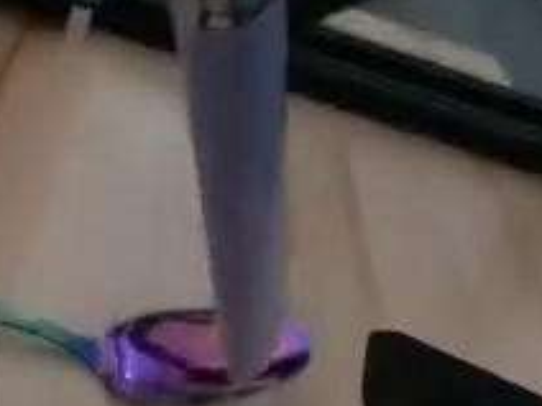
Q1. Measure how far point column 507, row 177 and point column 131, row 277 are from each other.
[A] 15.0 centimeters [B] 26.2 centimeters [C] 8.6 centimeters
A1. [B] 26.2 centimeters

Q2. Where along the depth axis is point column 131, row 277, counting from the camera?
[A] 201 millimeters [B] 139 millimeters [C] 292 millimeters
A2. [C] 292 millimeters

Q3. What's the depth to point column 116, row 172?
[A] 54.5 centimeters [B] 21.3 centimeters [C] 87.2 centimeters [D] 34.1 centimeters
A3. [D] 34.1 centimeters

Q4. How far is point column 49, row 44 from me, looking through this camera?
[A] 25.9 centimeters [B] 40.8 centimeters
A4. [B] 40.8 centimeters

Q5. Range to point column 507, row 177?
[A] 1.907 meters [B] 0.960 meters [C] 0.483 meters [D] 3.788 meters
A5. [C] 0.483 meters

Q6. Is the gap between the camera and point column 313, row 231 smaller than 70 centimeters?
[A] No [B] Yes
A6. [B] Yes

